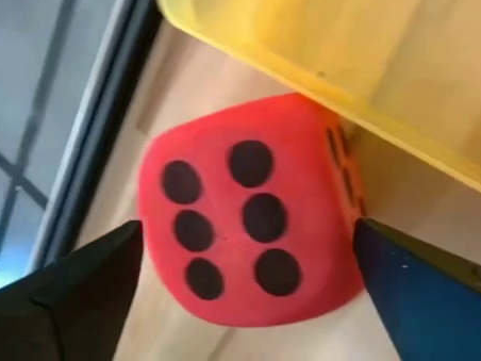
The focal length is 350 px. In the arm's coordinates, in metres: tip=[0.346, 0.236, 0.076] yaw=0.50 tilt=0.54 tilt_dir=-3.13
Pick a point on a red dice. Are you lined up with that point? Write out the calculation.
Red dice: at (250, 201)
Going straight down, the gripper lands at: (261, 226)
Error right in the picture: about -0.004 m
Error up in the picture: about 0.009 m
Picture right, in the arm's axes = (cos(yaw), sin(yaw)) = (cos(0.50), sin(0.50)) = (0.878, 0.479)
Picture up, in the arm's axes = (-sin(yaw), cos(yaw)) = (-0.479, 0.878)
Move = error right * picture right + error up * picture up = -0.004 * (0.878, 0.479) + 0.009 * (-0.479, 0.878) = (-0.008, 0.006) m
Target = tip + move = (0.346, 0.236) + (-0.008, 0.006) = (0.338, 0.242) m
Length of the move = sqrt((-0.008)^2 + 0.006^2) = 0.010 m
Lined up (within 0.02 m)? 0.010 < 0.02, so yes
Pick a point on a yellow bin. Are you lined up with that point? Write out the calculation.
Yellow bin: at (415, 51)
Going straight down, the gripper lands at: (261, 226)
Error right in the picture: about 0.045 m
Error up in the picture: about 0.070 m
Picture right, in the arm's axes = (cos(yaw), sin(yaw)) = (cos(0.50), sin(0.50)) = (0.878, 0.479)
Picture up, in the arm's axes = (-sin(yaw), cos(yaw)) = (-0.479, 0.878)
Move = error right * picture right + error up * picture up = 0.045 * (0.878, 0.479) + 0.070 * (-0.479, 0.878) = (0.006, 0.083) m
Target = tip + move = (0.346, 0.236) + (0.006, 0.083) = (0.352, 0.319) m
Length of the move = sqrt(0.006^2 + 0.083^2) = 0.083 m
Lined up (within 0.02 m)? 0.083 >= 0.02, so no
